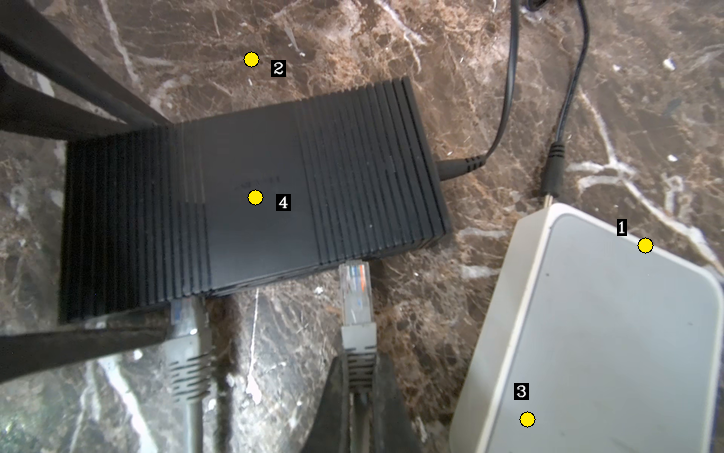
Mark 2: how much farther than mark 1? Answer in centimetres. 4.3
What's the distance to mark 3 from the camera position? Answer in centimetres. 8.4
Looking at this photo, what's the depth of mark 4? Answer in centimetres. 9.6
